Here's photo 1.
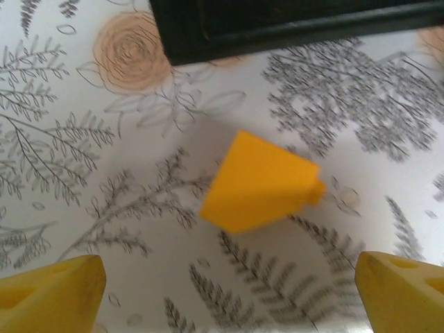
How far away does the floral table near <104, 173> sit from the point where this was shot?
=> That's 122 millimetres.
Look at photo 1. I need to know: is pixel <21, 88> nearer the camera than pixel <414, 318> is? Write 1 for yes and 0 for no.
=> 0
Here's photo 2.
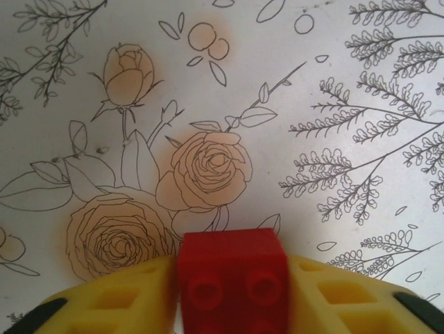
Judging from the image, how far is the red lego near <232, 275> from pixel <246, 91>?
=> About 56 millimetres.
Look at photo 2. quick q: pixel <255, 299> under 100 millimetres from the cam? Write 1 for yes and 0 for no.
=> 1
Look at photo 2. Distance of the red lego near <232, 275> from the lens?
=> 76 millimetres.
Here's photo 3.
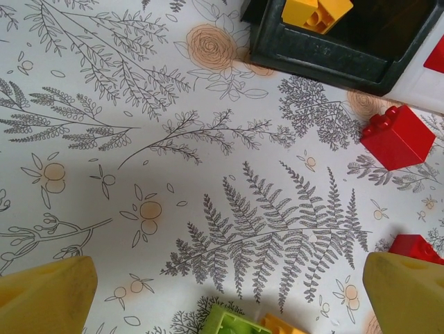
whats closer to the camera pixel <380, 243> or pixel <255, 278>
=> The nearer one is pixel <255, 278>.
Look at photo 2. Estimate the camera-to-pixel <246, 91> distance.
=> Its depth is about 87 millimetres.
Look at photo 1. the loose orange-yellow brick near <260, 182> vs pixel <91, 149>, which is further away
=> That would be pixel <91, 149>.
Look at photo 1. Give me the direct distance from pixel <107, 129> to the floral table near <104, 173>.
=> About 20 millimetres apart.
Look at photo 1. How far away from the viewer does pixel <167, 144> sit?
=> The depth is 121 millimetres.
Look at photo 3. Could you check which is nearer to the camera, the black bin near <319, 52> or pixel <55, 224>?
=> Going with pixel <55, 224>.
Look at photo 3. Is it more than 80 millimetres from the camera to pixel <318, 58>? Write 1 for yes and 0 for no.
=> 1
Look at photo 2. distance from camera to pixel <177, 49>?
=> About 84 millimetres from the camera.
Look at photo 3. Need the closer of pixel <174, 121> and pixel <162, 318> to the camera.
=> It's pixel <162, 318>.
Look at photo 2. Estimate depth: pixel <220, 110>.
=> Looks like 87 millimetres.
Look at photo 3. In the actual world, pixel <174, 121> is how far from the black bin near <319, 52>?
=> Roughly 112 millimetres in a straight line.
